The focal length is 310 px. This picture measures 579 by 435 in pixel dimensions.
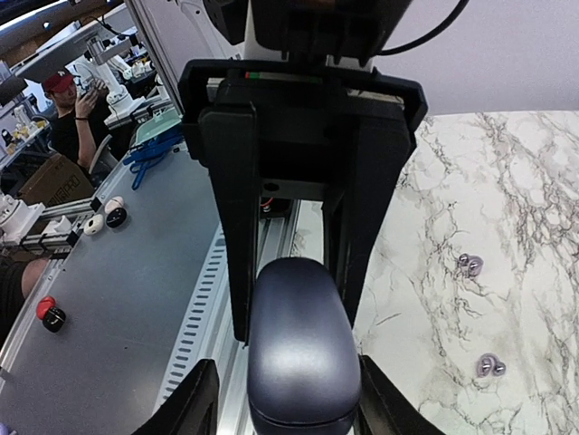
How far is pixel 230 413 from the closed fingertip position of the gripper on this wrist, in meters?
0.24

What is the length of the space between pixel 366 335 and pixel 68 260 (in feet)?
1.96

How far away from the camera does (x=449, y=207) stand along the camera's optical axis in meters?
0.38

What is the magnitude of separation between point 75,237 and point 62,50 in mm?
502

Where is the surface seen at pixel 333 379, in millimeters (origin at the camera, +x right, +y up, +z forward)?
(11, -35, 60)

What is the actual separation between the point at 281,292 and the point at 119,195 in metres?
0.71

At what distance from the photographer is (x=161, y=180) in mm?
654

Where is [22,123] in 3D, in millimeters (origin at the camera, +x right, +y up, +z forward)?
(-2407, 848, 2110)

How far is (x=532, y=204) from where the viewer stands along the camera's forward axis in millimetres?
333

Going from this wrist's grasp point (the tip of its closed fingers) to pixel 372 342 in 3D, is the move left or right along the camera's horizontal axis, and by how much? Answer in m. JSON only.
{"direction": "right", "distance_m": 0.090}

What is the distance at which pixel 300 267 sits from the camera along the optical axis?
3.39 inches

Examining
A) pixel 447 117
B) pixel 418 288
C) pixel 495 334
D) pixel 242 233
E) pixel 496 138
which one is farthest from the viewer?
pixel 447 117

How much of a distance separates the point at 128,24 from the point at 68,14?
4.58 metres

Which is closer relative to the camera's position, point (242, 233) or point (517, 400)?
point (242, 233)

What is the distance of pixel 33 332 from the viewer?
430mm

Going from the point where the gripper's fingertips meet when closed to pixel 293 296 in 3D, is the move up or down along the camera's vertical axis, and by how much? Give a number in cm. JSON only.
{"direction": "up", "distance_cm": 3.1}

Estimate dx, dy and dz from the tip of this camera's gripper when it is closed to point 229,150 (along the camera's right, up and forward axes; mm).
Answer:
(-18, 72, 4)

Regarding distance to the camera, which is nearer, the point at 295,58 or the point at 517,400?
the point at 295,58

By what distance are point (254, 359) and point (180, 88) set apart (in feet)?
0.33

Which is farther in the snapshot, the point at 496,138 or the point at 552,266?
the point at 496,138

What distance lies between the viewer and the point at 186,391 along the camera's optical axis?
0.07m

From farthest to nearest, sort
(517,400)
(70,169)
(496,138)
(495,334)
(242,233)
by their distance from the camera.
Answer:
(70,169), (496,138), (495,334), (517,400), (242,233)

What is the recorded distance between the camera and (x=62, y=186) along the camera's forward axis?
2143 millimetres

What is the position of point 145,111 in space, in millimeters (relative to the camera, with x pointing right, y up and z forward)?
(-529, 403, 1085)

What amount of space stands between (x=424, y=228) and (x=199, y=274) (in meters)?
0.31

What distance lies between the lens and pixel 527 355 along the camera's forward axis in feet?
0.71

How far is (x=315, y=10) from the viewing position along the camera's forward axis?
0.06m
